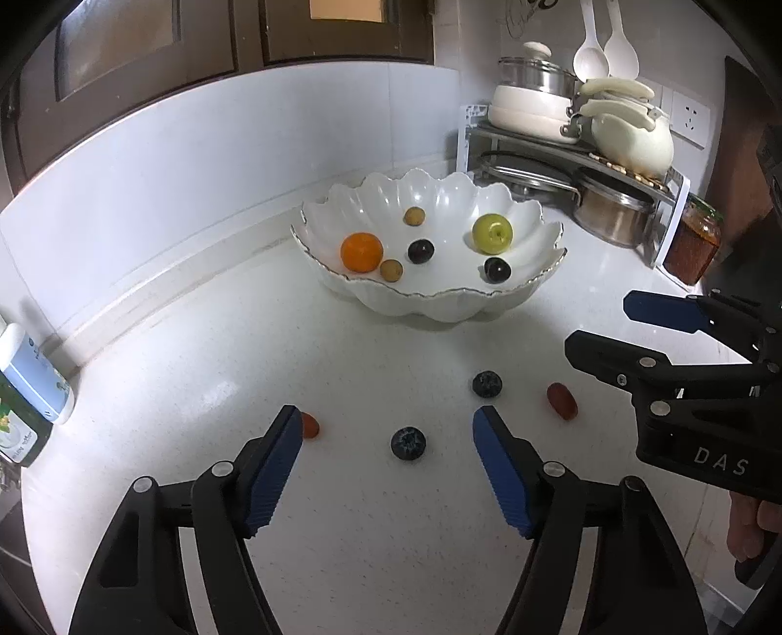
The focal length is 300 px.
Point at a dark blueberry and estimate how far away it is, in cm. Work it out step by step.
Pixel: (408, 442)
Edges: (392, 451), (424, 436)
Apparent size = sqrt((424 - 392)^2 + (451 - 436)^2) = 35 px
True size: about 2.2 cm
Depth = focal length * true size / apparent size = 300 * 2.2 / 35 = 18.9 cm
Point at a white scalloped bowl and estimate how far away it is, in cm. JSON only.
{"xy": [463, 201], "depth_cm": 37.7}
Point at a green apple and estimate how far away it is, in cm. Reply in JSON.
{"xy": [492, 232], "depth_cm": 30.5}
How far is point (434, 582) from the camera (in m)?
0.127
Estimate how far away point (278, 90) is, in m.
0.268
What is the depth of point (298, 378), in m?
0.233
